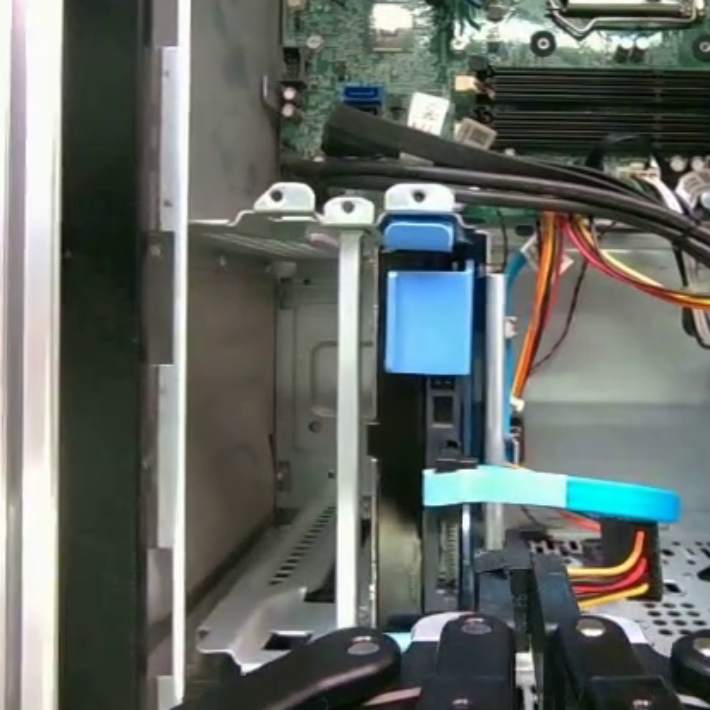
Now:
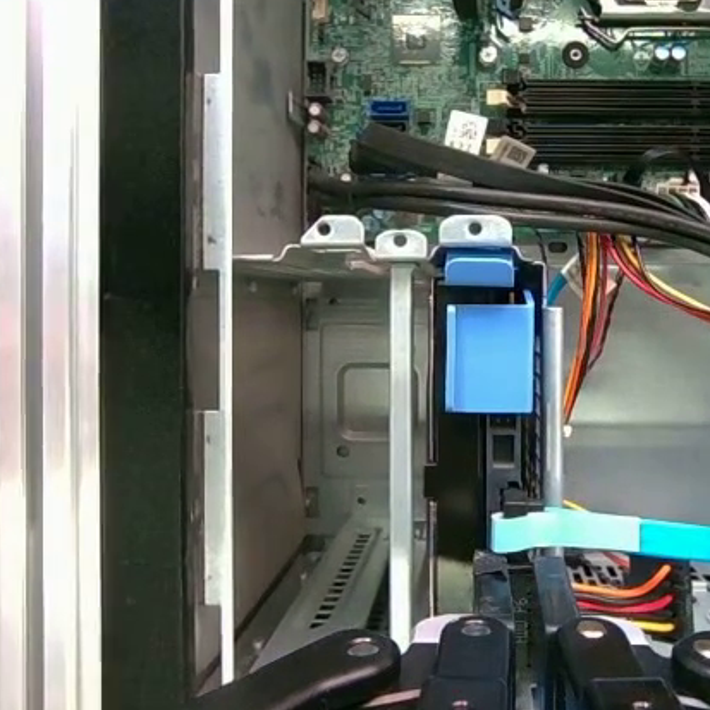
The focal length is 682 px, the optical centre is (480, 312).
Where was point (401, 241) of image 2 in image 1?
[349, 208]
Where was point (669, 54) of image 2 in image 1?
[634, 44]
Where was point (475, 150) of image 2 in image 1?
[436, 131]
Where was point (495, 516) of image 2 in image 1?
[427, 472]
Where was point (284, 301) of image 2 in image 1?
[257, 279]
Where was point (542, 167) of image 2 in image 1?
[508, 151]
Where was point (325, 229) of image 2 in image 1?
[278, 196]
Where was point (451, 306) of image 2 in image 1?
[393, 272]
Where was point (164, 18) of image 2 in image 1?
out of view
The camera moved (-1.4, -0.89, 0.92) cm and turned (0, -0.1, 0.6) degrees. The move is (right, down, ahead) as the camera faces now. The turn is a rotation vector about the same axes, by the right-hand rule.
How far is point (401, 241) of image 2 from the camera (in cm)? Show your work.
In image 1: (349, 208)
Lens distortion: small
Corrected for the turn = (349, 208) rotated by (0, 0.1, -0.6) degrees = (349, 209)
Parallax in x = 349 - 401 = -52 px
Pixels from centre = 349 - 480 = -131 px
Depth = (focal length * move right - pixels from centre * move ahead) / parallax = (682 * (-1.4) - (-131) * 0.92) / (-52) = (-954.8 - (-120.52)) / (-52) = -834.28 / (-52) = 16.0 cm
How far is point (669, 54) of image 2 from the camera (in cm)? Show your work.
In image 1: (634, 44)
Lens distortion: small
Corrected for the turn = (634, 44) rotated by (0, 0.1, -0.6) degrees = (632, 42)
Parallax in x = 632 - 669 = -37 px
Pixels from centre = 632 - 480 = 152 px
Depth = (focal length * move right - pixels from centre * move ahead) / parallax = (682 * (-1.4) - 152 * 0.92) / (-37) = (-954.8 - 139.84) / (-37) = -1094.64 / (-37) = 29.6 cm
